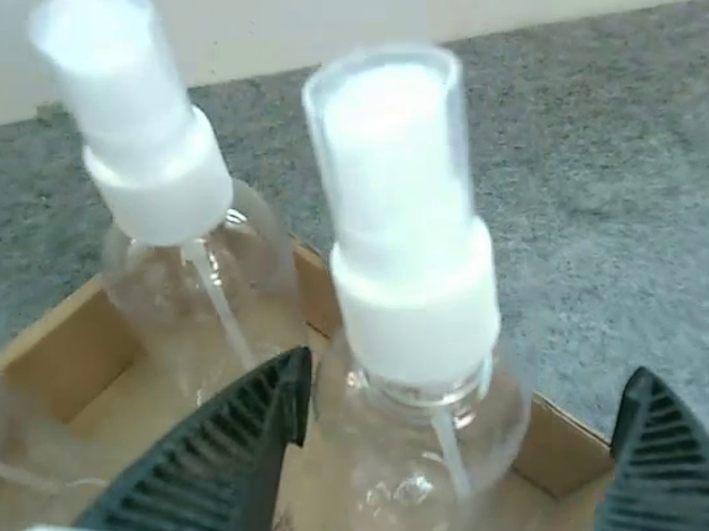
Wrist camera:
**Question:** Which is closer: the point at (665, 321), the cardboard box at (54, 340)?
**Answer:** The cardboard box at (54, 340)

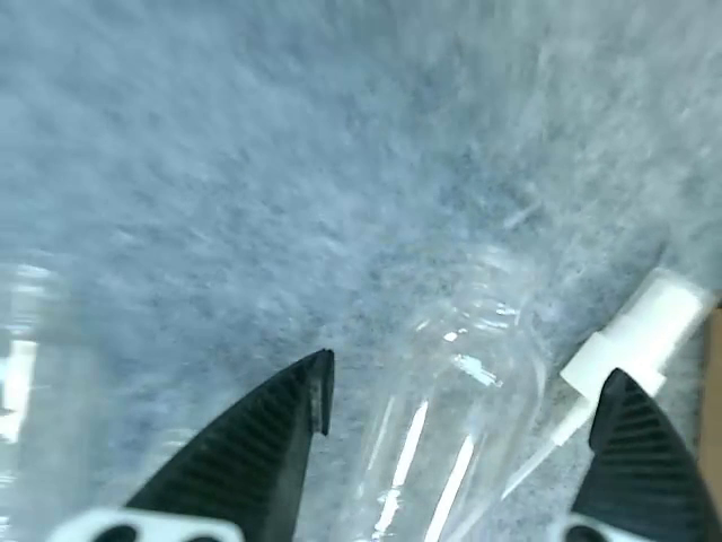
**Question:** Which is closer: the white sprayer at (637, 332), the point at (291, 430)?
**Answer:** The point at (291, 430)

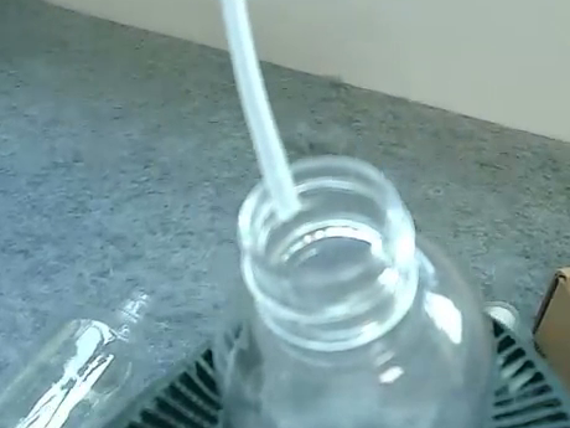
**Question:** Which is closer: the point at (207, 179), the point at (426, 97)?
**Answer:** The point at (207, 179)

